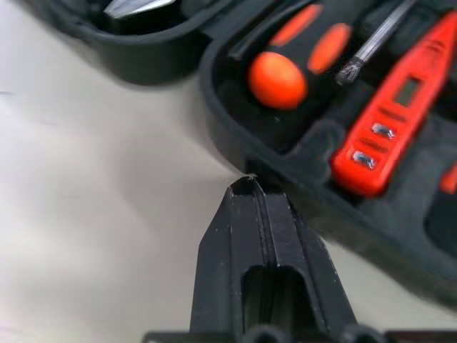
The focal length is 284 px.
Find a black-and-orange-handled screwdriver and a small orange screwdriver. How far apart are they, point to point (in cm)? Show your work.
Black-and-orange-handled screwdriver: at (304, 54), depth ≈ 10.8 cm
Small orange screwdriver: at (396, 106), depth ≈ 10.6 cm
Gap in the image plane ≈ 4.0 cm
Depth gap = 10.8 - 10.6 = 0.2 cm
Total distance = sqrt(gap in the image plane^2 + depth gap^2) = sqrt(4.0^2 + 0.2^2) = 4.0 cm
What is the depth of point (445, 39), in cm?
11.6
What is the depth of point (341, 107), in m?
0.110
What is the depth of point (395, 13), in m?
0.124
